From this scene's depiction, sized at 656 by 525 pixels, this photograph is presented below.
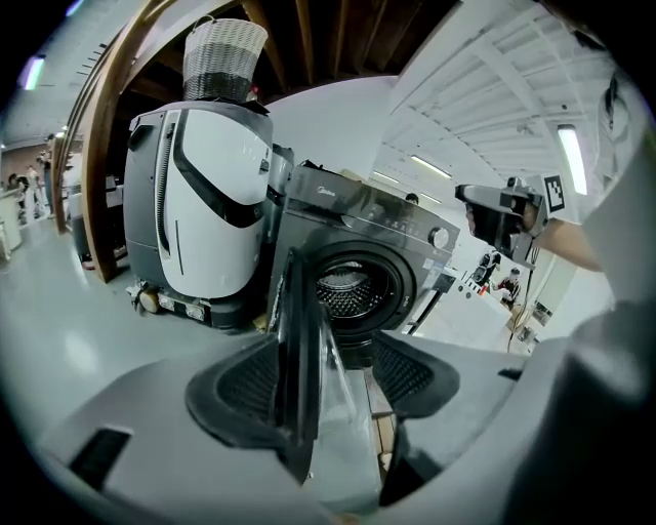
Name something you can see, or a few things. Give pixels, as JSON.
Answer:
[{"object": "door", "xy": [296, 345]}]

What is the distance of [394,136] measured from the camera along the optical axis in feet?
9.509

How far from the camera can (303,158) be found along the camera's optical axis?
1.568 m

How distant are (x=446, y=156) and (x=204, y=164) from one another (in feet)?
14.745

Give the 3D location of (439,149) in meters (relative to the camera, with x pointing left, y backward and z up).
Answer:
(-2.513, -2.549, 2.488)

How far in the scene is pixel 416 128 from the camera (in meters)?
2.216

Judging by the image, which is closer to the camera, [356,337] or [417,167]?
[356,337]

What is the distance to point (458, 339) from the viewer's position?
70.41 inches

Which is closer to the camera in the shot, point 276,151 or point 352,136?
point 276,151

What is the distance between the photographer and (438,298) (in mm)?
1086

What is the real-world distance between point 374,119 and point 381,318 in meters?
2.103

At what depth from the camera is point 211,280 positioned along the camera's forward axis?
584mm

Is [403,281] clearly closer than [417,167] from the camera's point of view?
Yes

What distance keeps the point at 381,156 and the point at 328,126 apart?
3.641m

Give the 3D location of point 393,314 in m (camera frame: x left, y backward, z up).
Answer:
(-0.270, -0.582, -0.220)

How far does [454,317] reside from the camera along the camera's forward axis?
2.139m

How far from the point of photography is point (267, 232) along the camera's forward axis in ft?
4.077

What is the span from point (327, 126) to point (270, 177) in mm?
987
